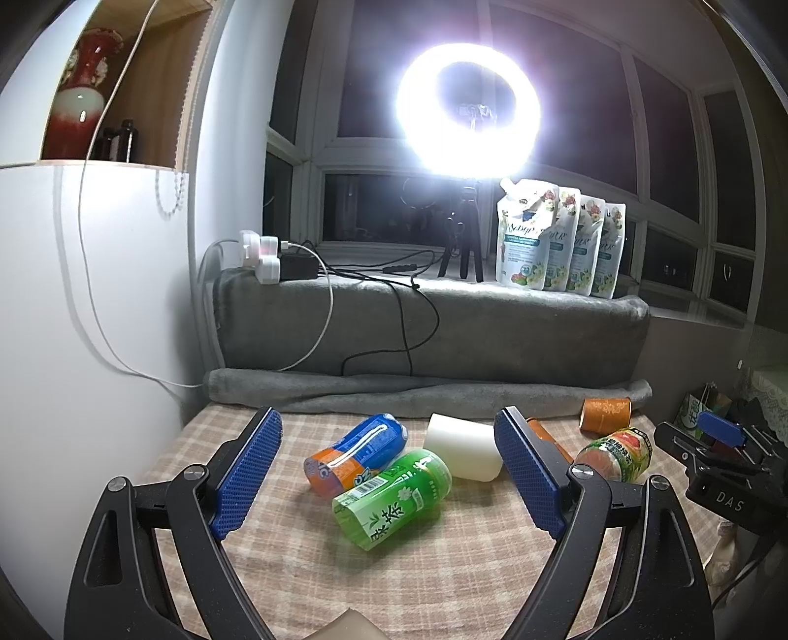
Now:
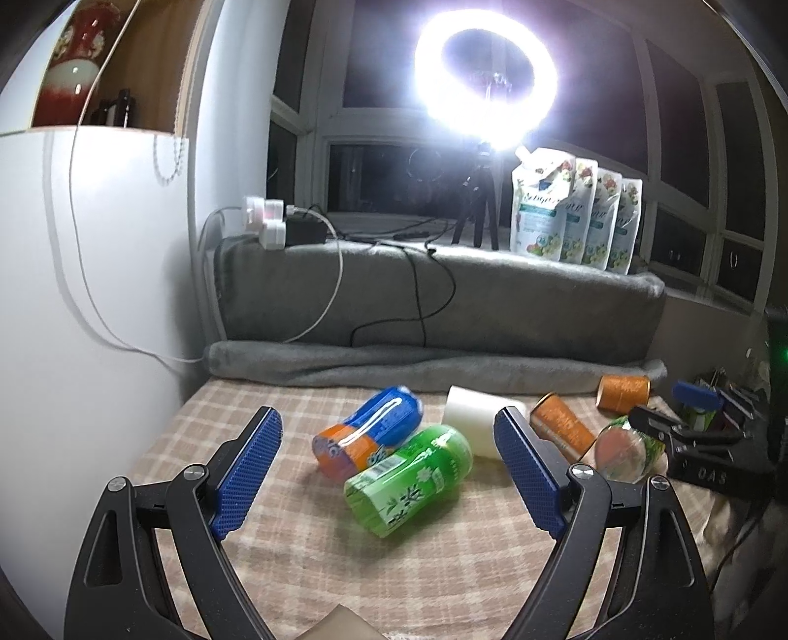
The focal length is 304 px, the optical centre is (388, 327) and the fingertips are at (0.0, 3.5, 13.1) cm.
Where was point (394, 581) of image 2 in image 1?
[377, 590]
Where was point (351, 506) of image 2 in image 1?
[339, 523]
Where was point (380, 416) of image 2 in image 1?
[366, 441]
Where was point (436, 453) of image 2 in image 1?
[416, 475]
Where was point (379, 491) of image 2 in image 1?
[362, 508]
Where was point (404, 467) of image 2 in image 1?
[386, 487]
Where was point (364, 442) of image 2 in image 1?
[351, 465]
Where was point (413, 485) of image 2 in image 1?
[394, 503]
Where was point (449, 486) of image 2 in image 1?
[429, 505]
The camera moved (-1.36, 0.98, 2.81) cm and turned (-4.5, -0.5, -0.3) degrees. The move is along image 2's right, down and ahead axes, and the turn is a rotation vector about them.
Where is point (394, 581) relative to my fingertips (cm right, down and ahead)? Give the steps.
In image 1: (377, 590)
Lens distortion: too large to triangulate
Depth ≈ 17.7 cm
Right of the camera ≈ 0.5 cm
Down from the camera ≈ 20.1 cm
From the fingertips = (right, down, depth) - fingertips = (0.5, 20.1, 17.7) - (0.0, 3.5, 13.1) = (0.5, 16.6, 4.6) cm
Between the fingers? no
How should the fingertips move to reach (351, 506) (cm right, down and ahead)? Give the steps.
In image 1: (339, 523)
Lens distortion: too large to triangulate
Depth ≈ 23.3 cm
Right of the camera ≈ -3.3 cm
Down from the camera ≈ 15.8 cm
From the fingertips = (right, down, depth) - fingertips = (-3.3, 15.8, 23.3) - (0.0, 3.5, 13.1) = (-3.3, 12.3, 10.2) cm
Between the fingers? no
